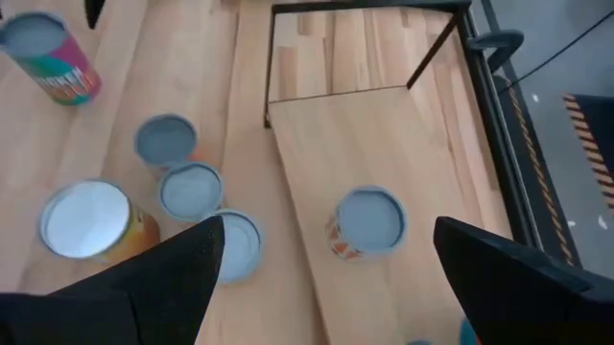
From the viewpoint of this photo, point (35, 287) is three hundred eight millimetres away.
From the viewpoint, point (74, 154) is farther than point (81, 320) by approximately three hundred eighteen millimetres.
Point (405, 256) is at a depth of three hundred thirty-seven millimetres.
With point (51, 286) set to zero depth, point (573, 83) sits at one thousand five hundred eighty-seven millimetres.
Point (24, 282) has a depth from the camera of three hundred eight millimetres.
